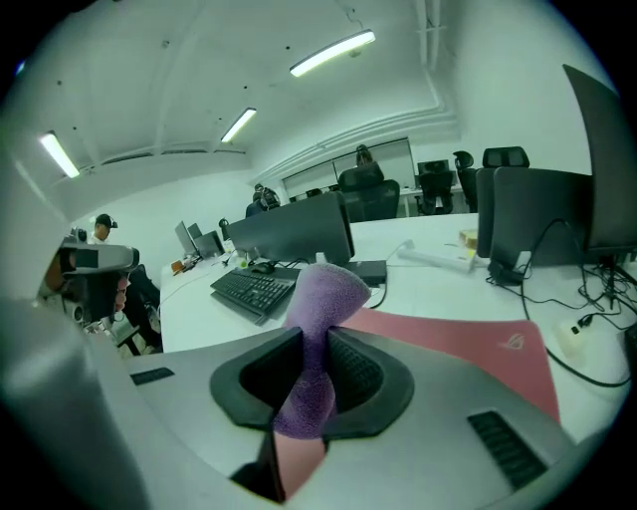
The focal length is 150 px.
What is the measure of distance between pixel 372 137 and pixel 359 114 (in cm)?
54.1

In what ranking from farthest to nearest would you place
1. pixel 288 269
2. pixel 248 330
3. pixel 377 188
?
1. pixel 377 188
2. pixel 288 269
3. pixel 248 330

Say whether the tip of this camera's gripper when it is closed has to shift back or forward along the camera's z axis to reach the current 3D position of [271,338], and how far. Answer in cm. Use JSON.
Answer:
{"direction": "back", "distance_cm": 2.5}

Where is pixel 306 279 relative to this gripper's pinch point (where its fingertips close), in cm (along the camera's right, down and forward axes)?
(-0.1, -3.2, 0.8)

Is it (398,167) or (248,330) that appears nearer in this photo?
(248,330)

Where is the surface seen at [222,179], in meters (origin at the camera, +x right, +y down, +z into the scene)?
(-2.682, -2.068, 3.664)

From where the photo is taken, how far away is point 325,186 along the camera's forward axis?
3.806 m

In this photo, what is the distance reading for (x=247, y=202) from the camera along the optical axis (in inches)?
167.91

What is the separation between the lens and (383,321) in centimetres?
26.7

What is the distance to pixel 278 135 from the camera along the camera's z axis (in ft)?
10.860

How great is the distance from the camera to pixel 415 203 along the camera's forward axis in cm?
249.2

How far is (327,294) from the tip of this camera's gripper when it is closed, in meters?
0.027

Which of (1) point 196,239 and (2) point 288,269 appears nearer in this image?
(2) point 288,269

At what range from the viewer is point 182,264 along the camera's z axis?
57.44 inches

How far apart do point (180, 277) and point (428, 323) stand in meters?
1.604

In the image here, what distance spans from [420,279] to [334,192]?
0.338 m

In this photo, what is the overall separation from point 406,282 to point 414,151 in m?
3.276

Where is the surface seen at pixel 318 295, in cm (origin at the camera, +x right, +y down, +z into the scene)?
(0.1, 3.2, 10.7)

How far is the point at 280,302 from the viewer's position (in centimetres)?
37.5

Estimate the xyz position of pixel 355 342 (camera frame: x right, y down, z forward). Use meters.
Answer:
(0.023, 0.052, 0.077)

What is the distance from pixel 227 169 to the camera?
376.4cm

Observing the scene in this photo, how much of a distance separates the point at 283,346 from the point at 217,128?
15.165 feet

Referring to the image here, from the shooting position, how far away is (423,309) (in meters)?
0.259

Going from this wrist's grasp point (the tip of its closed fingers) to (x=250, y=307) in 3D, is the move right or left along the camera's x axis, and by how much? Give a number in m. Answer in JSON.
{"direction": "left", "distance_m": 0.169}

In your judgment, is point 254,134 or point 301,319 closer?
point 301,319

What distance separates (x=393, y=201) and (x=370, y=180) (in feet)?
0.723

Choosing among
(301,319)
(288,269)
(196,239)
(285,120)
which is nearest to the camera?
(301,319)
